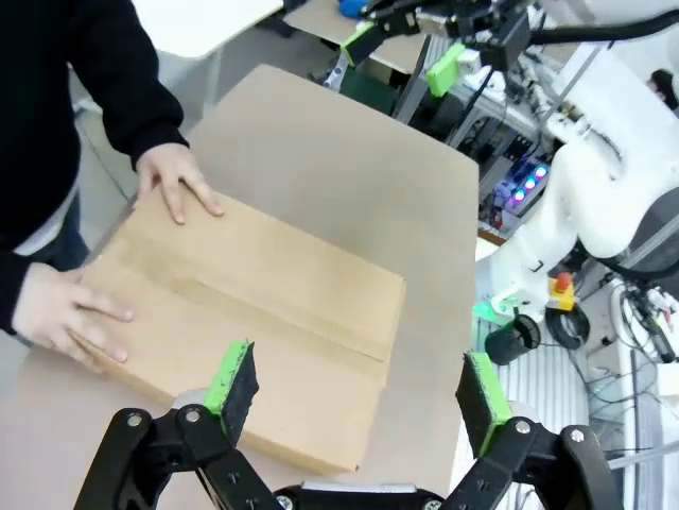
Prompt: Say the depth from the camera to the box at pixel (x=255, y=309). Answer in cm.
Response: 41.2

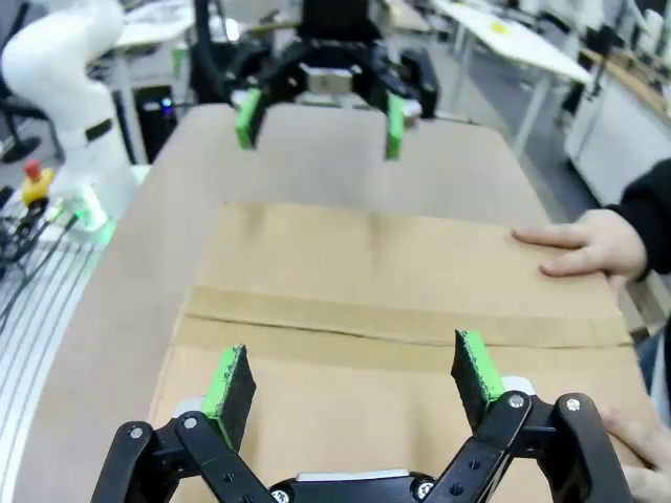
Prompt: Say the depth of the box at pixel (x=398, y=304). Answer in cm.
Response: 25.0

